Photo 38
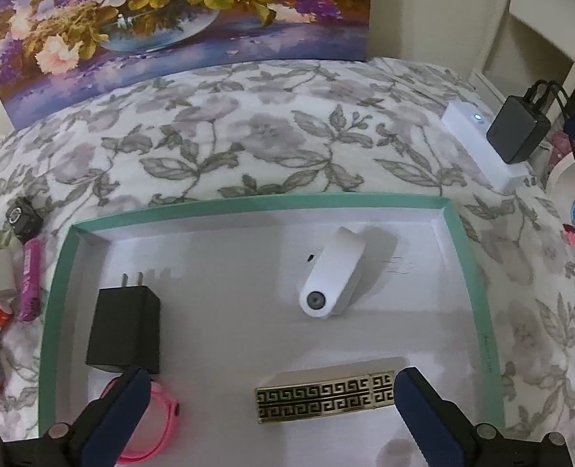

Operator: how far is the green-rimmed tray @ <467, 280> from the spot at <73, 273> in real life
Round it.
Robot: 29 centimetres
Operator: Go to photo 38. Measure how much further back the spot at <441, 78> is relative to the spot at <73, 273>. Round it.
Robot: 20 centimetres
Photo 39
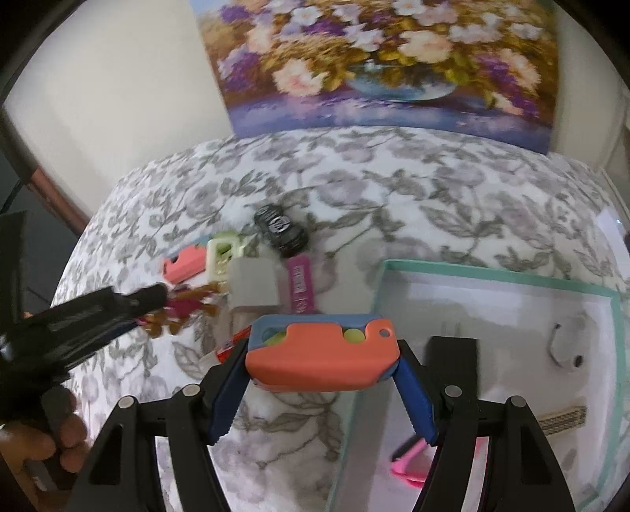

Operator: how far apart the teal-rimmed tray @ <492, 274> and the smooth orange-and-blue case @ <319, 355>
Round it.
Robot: 16 centimetres
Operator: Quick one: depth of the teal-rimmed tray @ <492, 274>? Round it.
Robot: 16 centimetres
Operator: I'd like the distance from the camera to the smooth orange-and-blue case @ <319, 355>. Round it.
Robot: 10 centimetres
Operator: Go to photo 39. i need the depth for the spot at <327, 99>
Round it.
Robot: 31 centimetres
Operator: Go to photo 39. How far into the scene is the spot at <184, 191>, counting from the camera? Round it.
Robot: 35 centimetres
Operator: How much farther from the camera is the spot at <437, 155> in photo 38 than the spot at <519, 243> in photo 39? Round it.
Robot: 8 centimetres
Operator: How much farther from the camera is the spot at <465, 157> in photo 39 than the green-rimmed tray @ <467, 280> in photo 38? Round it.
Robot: 8 centimetres
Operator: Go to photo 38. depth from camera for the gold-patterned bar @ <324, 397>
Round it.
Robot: 14 centimetres
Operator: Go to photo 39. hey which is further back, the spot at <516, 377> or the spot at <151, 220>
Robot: The spot at <151, 220>
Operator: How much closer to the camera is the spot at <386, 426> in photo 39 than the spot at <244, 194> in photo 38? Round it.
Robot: 8 centimetres
